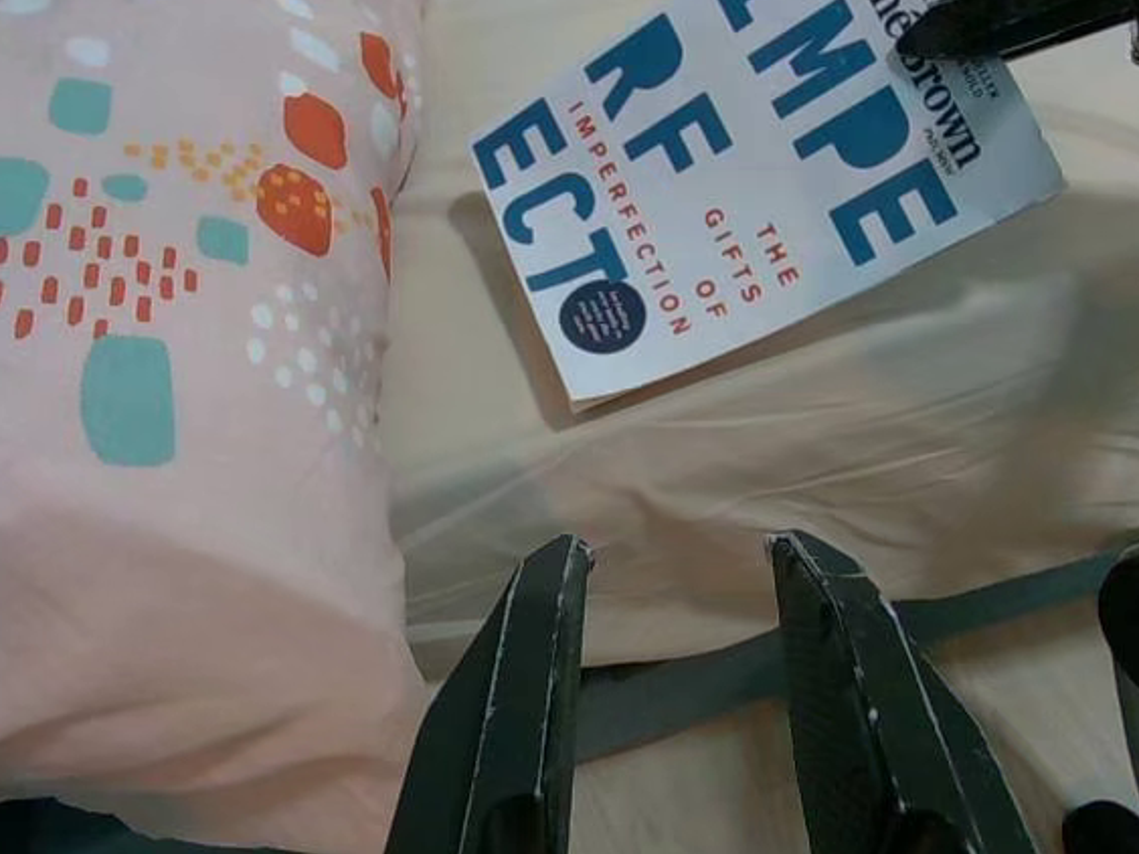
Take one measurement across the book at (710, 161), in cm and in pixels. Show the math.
Real size ≈ 17.9 cm
Edges: (512, 261), (918, 58)
Size in pixels = √((918 − 512)² + (261 − 58)²) = 454 px
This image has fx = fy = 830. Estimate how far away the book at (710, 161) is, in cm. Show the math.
Depth = focal length × real size / size in pixels = 830 × 17.9 / 454 = 32.7 cm
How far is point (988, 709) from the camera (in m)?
0.656
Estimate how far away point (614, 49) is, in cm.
35.4
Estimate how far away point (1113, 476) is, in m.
0.423
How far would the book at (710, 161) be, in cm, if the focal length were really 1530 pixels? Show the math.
Depth = focal length × real size / size in pixels = 1530 × 17.9 / 454 = 60.3 cm
